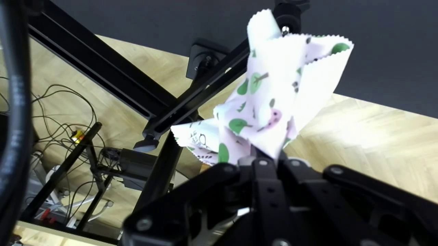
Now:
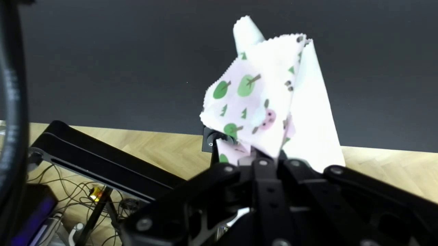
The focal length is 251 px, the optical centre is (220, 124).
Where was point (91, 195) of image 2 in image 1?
[72, 137]
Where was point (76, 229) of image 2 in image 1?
[54, 170]
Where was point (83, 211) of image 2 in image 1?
[63, 153]
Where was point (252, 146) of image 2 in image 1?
moved
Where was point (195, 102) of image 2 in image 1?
[186, 12]
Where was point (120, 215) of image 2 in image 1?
[100, 162]
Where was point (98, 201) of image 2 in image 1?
[78, 143]
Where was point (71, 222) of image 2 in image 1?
[51, 163]
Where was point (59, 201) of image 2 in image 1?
[40, 139]
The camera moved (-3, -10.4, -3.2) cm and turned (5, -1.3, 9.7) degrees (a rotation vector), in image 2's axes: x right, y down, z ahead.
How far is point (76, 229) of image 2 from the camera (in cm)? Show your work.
In image 1: (54, 170)
Lens distortion: small
With the camera's turn undone = (54, 170) rotated by (-5, 1.3, -9.7) degrees = (70, 220)
Parallax in y = 220 − 229 = -9 px, too small to triangulate
Depth ≈ 237.0 cm
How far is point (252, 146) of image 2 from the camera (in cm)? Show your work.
In image 1: it moved, so can't triangulate
Depth ≈ 15.1 cm
